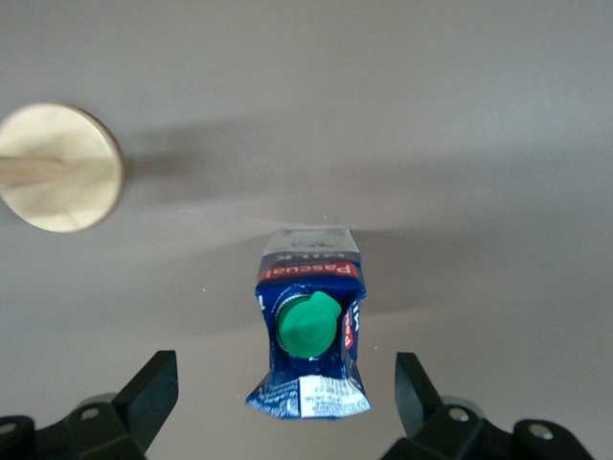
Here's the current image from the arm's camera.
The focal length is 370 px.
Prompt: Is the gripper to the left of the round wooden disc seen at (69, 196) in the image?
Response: no

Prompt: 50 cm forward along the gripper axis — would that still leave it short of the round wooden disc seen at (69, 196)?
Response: no

